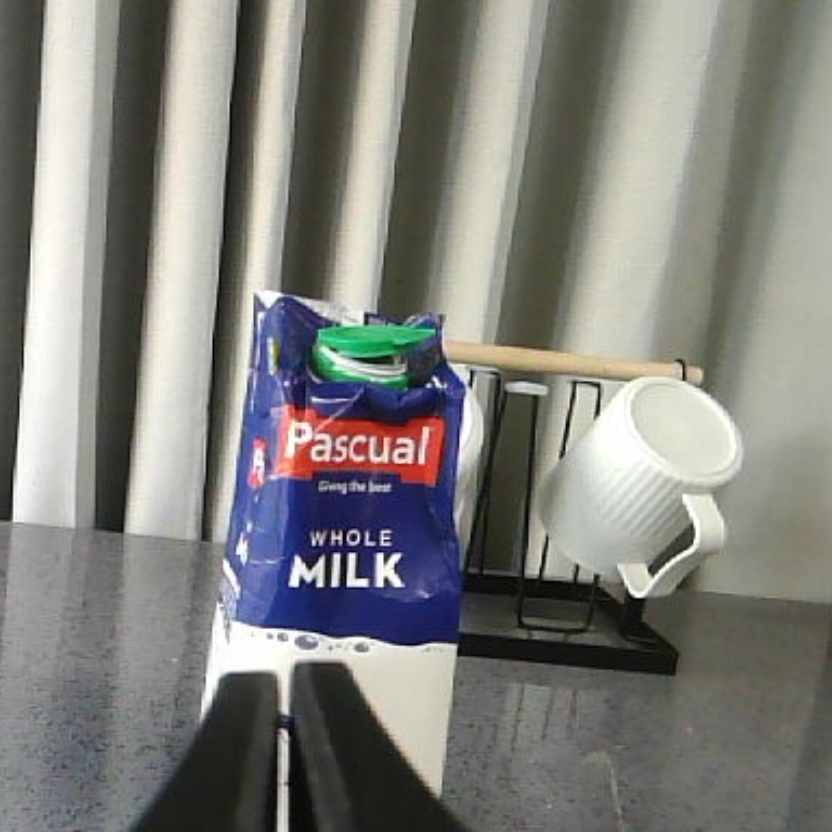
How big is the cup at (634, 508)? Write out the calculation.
Real size ≈ 11.8 cm
Opposite edges: (585, 566), (723, 407)
Size in the image = √((723 - 585)² + (566 - 407)²) = 211 px
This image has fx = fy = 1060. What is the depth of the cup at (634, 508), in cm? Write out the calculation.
Depth = focal length × real size / size in the image = 1060 × 11.8 / 211 = 59.3 cm
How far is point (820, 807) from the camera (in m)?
0.48
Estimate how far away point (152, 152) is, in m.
0.77
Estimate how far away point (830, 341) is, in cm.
79.0
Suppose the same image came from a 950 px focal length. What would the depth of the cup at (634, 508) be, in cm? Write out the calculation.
Depth = focal length × real size / size in the image = 950 × 11.8 / 211 = 53.1 cm
